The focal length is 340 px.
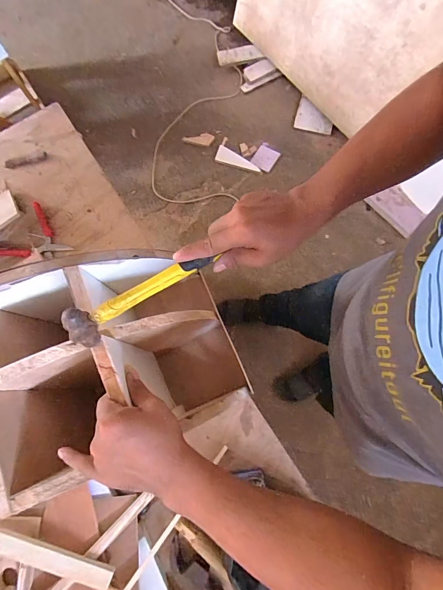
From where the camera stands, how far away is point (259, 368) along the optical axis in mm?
1427

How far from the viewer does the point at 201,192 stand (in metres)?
1.634

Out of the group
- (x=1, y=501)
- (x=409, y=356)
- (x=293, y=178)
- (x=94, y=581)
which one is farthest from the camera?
(x=293, y=178)

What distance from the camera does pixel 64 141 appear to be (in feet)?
2.791

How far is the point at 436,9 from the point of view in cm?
103.8

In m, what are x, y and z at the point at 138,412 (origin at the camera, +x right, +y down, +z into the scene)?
(-0.089, 0.127, 0.368)

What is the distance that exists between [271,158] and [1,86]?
1531 mm

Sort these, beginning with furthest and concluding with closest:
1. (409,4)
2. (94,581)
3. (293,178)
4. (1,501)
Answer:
(293,178) → (409,4) → (94,581) → (1,501)

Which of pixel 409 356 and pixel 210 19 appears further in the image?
pixel 210 19

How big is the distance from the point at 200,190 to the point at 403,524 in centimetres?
162.9

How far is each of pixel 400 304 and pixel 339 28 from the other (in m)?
1.535

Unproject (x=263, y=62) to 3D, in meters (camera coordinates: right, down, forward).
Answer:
(0.219, -1.210, 1.703)

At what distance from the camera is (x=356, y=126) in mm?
1555

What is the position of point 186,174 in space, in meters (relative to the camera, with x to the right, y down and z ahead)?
(-0.171, -0.601, 1.655)

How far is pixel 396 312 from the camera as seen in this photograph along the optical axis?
361mm

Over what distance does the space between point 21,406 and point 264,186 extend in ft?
4.837

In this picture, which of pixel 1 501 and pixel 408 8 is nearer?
pixel 1 501

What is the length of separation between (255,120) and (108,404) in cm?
167.0

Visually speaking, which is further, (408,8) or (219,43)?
(219,43)

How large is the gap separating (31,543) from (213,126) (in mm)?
1719

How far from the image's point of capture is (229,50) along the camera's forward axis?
5.597 ft

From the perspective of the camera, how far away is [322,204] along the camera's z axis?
1.254ft

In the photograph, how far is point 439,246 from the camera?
311 millimetres
